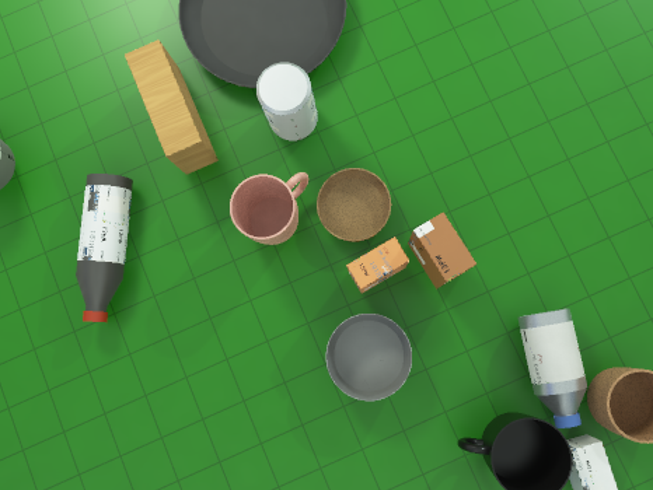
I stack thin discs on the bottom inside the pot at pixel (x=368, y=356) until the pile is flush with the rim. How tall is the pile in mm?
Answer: About 45 millimeters.
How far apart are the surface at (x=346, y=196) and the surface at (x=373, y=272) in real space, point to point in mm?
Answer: About 143 millimeters.
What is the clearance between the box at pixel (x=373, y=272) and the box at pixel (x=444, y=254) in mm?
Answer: About 19 millimeters.
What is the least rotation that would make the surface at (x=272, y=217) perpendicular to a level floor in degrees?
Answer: About 90°.
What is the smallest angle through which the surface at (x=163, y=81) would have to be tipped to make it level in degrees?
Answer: About 0°.
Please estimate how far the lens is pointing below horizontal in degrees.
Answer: About 82°.
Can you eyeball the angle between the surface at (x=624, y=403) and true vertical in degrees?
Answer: About 90°.
